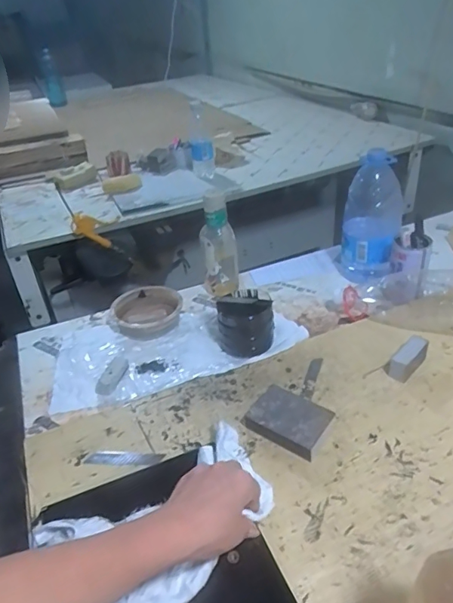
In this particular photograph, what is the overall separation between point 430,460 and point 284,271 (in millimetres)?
521

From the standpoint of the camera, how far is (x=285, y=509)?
0.543 metres

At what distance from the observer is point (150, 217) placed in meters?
1.344

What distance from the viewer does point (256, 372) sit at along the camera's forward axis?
737 mm

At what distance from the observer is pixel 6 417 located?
2.105 m

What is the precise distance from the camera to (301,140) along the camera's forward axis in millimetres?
1761

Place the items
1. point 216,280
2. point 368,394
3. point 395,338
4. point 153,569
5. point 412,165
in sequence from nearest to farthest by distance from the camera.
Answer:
point 153,569 < point 368,394 < point 395,338 < point 216,280 < point 412,165

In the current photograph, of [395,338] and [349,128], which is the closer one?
[395,338]

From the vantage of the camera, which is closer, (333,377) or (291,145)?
(333,377)

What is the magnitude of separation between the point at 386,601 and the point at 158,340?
0.524 metres

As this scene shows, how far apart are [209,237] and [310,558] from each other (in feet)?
1.913

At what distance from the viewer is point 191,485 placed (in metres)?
0.465

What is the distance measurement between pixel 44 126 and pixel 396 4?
1.340m

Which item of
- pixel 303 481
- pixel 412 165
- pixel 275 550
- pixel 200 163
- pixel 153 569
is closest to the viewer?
pixel 153 569

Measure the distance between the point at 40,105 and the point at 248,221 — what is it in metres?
1.159

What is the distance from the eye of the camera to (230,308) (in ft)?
2.576

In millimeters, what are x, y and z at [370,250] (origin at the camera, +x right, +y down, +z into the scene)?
(275, -97, 905)

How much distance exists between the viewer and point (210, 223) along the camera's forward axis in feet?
2.900

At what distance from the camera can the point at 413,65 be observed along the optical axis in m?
1.597

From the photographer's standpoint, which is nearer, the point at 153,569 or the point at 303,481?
the point at 153,569

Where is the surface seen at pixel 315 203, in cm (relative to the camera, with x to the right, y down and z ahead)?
(37.2, -40.7, 197.1)

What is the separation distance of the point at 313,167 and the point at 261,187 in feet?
0.726

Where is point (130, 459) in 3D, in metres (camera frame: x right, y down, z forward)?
(-0.125, 0.207, 0.620)
